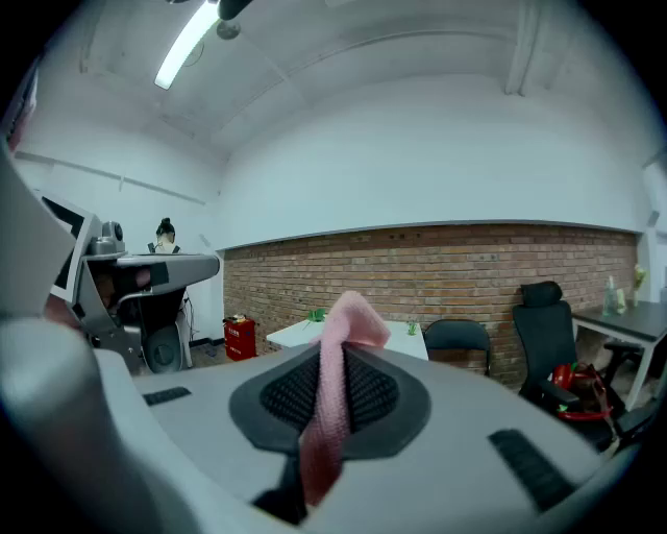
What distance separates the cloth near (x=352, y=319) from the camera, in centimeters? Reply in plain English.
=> The cloth near (x=352, y=319) is at a depth of 11.0 cm.
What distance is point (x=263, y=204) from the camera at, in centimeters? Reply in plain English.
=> In this image, the depth of point (x=263, y=204) is roughly 154.4 cm.
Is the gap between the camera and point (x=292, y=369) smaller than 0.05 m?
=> No
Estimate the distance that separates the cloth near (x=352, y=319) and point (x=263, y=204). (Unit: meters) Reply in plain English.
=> Straight-line distance, the cloth near (x=352, y=319) to point (x=263, y=204): 1.759 m.
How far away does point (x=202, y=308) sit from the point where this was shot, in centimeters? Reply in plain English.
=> The camera is separated from point (x=202, y=308) by 187.5 cm.
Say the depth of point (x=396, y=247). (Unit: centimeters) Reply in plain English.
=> The depth of point (x=396, y=247) is 108.8 cm.
